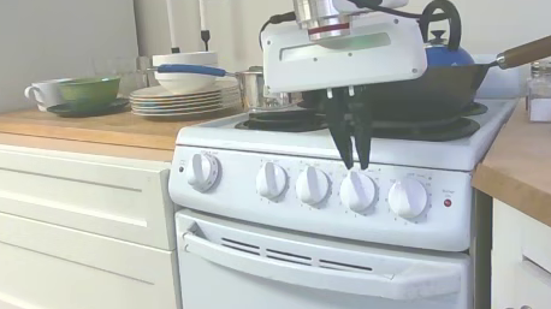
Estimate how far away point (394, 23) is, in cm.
49.8
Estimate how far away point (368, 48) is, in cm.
52.3
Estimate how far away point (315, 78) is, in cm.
55.8
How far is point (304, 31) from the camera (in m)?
0.556
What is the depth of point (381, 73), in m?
0.520
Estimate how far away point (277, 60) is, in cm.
57.9
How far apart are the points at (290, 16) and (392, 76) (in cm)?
15.1
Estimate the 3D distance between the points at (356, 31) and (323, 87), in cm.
7.9
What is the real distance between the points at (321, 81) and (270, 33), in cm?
9.7
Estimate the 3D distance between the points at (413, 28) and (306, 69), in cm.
13.5
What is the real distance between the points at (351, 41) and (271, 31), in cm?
11.6
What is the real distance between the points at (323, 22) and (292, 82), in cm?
8.6
